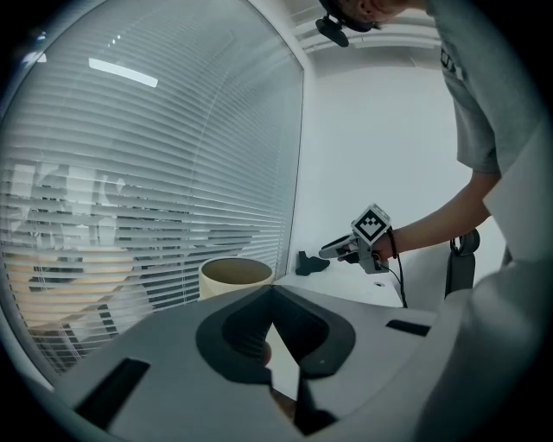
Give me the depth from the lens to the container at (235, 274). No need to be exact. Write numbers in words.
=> Thirty-seven centimetres.
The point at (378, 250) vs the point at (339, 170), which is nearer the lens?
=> The point at (378, 250).
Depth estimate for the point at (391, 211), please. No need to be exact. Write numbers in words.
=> Sixty-seven centimetres.
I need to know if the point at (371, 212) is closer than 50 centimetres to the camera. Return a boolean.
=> True
